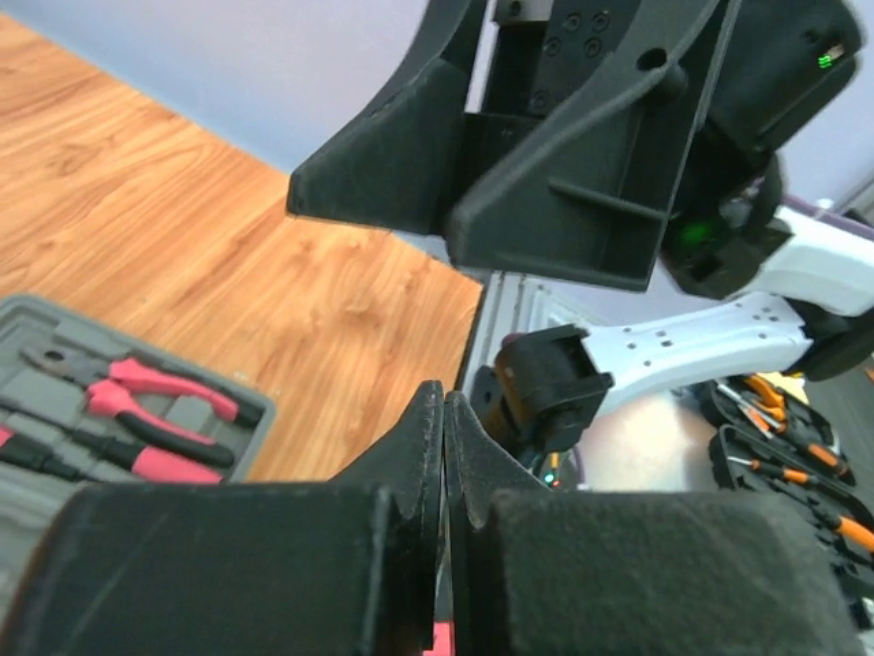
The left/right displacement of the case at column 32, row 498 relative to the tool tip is twenty-four centimetres to the left.
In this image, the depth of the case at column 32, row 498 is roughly thirty centimetres.
